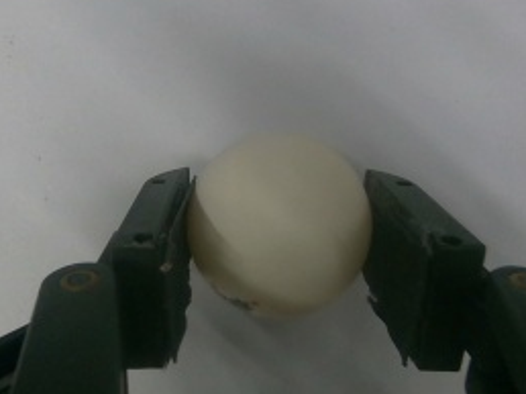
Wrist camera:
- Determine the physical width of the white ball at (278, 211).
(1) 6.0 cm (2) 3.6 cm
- 2
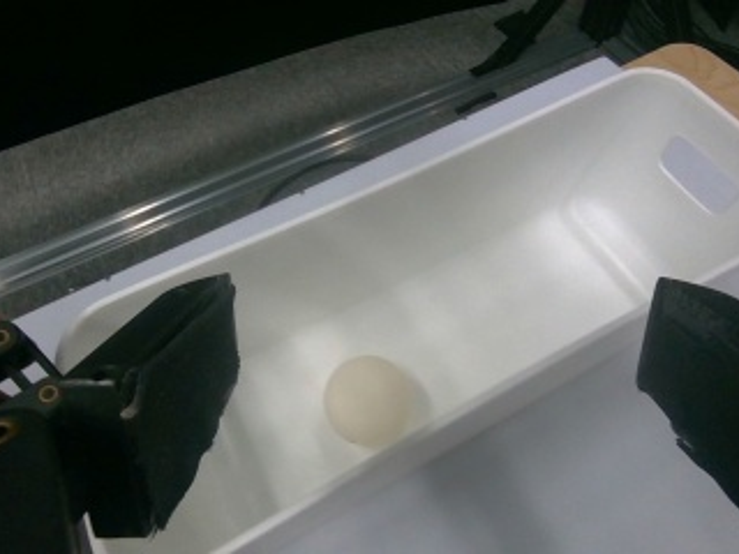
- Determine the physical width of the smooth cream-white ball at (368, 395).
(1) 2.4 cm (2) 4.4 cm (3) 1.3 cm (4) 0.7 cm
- 2
